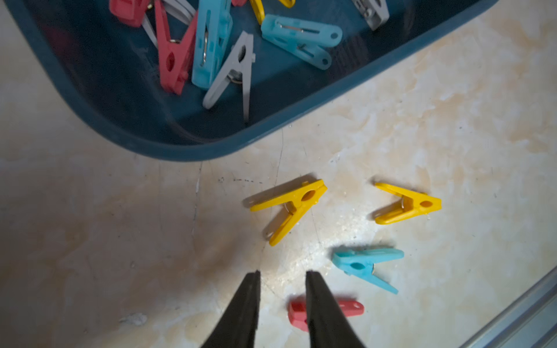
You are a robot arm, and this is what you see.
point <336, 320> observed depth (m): 0.064
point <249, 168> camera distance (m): 0.145
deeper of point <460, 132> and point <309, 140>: point <460, 132>
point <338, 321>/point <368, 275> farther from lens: point <368, 275>
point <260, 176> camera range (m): 0.146
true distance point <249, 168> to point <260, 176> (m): 0.010
